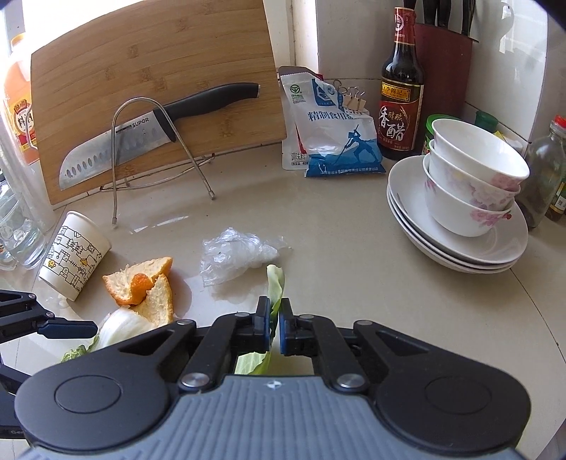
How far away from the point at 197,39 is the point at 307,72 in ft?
0.514

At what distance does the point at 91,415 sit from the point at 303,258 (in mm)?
231

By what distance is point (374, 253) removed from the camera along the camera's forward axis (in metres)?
0.252

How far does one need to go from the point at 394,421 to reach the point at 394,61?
0.405 metres

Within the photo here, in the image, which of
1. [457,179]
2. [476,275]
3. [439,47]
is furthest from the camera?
[439,47]

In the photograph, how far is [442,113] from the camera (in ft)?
1.059

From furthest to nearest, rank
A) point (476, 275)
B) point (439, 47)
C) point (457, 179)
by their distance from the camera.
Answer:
point (439, 47) > point (476, 275) > point (457, 179)

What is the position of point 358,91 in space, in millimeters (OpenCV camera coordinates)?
(122, -218, 322)

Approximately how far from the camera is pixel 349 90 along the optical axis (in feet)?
1.091

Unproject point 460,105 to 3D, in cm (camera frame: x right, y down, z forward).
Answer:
(31.8, -23.2, 31.8)

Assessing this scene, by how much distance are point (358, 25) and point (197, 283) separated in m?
0.452

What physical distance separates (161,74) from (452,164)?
336mm

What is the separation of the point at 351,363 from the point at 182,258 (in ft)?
0.773

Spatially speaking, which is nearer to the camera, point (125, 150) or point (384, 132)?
point (125, 150)

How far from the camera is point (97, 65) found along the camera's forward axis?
0.227 meters

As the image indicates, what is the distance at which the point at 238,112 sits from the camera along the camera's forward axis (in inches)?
11.80

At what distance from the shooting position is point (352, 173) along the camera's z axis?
1.133ft

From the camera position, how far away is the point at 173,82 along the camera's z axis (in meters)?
0.266

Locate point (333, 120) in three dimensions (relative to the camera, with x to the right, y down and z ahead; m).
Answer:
(0.081, -0.165, 0.324)

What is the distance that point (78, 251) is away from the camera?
0.222 m

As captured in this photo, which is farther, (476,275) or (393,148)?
(393,148)

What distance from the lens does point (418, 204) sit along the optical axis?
25.9 centimetres

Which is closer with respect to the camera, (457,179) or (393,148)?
(457,179)
